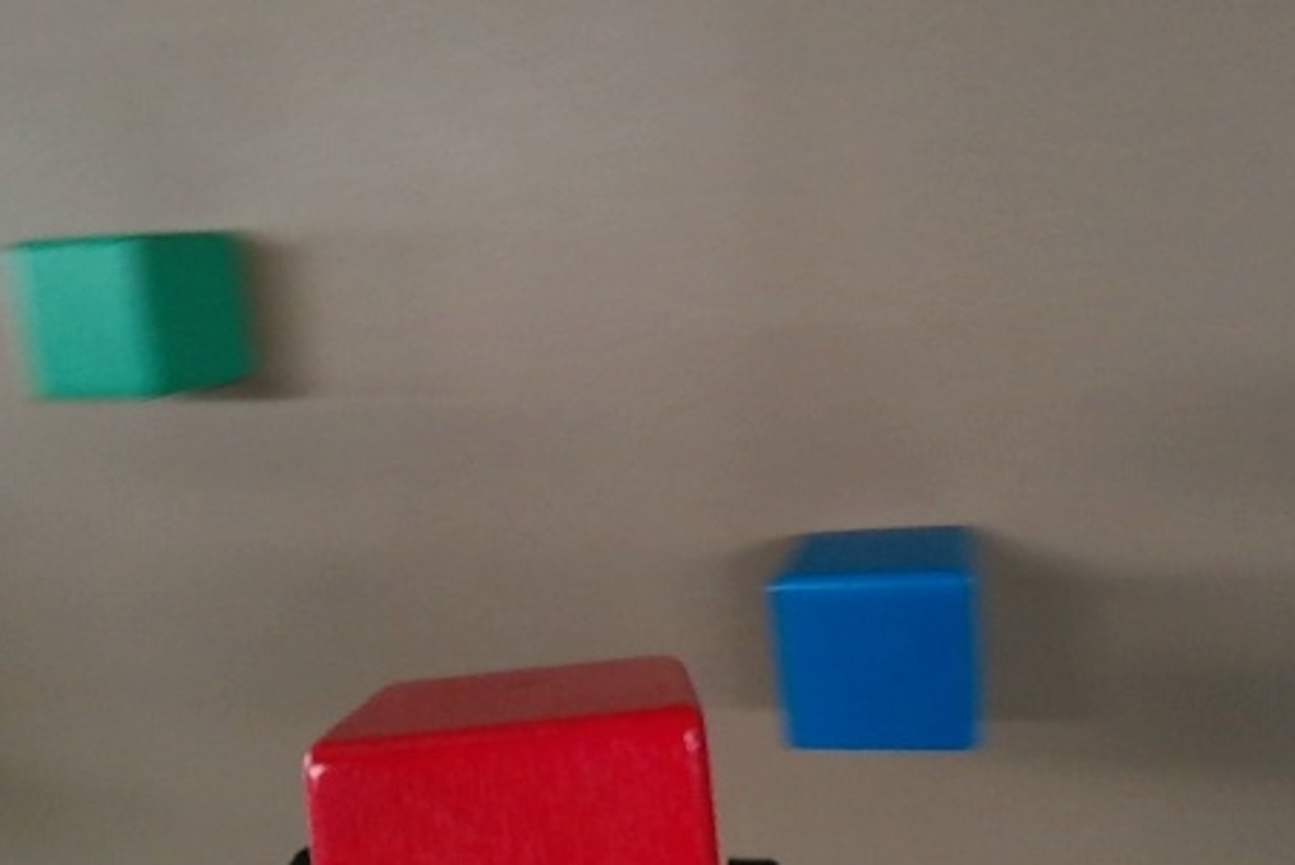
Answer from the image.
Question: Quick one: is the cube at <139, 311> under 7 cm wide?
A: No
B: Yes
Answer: B

